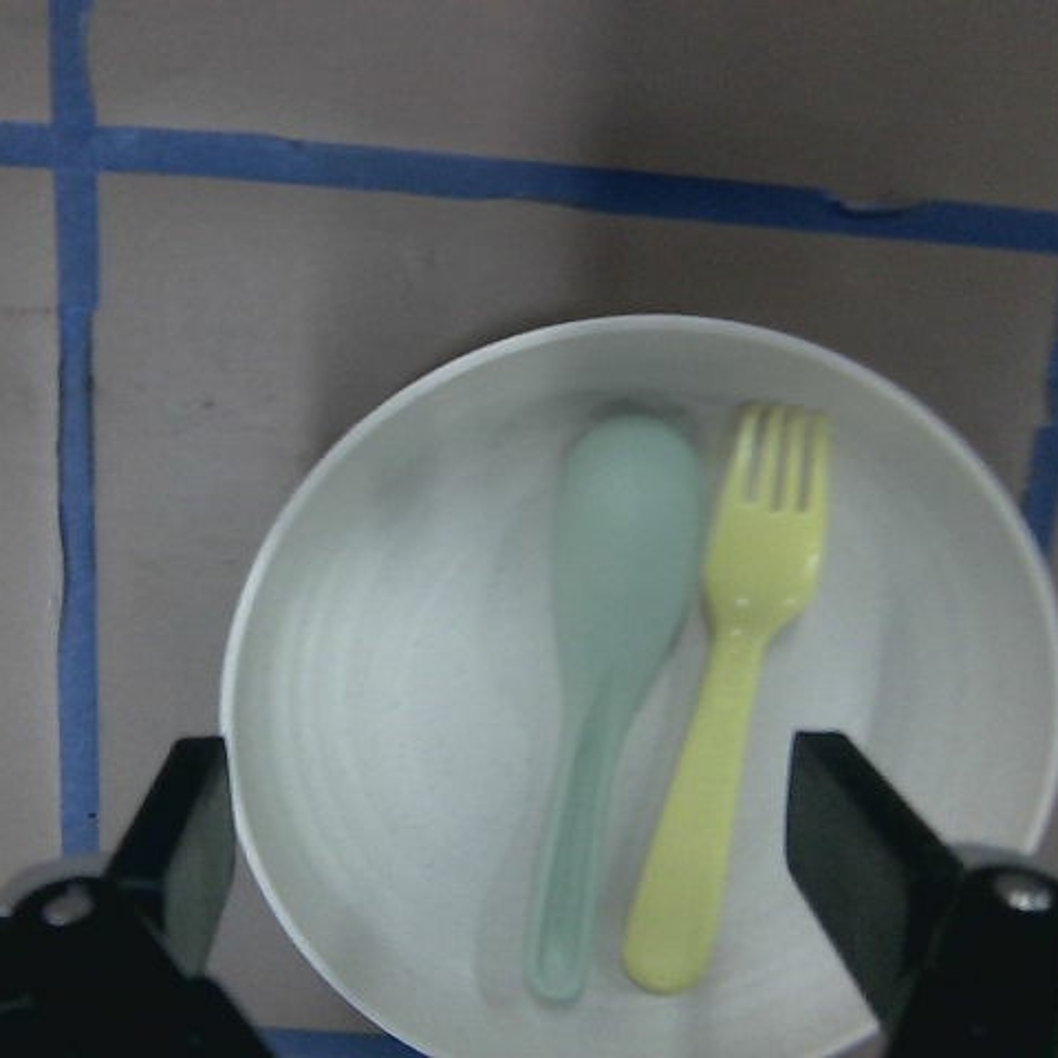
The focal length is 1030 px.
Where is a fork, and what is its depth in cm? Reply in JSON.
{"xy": [772, 508], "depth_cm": 24.0}
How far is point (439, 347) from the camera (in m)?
0.250
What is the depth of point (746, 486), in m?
0.241
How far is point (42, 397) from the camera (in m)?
0.250
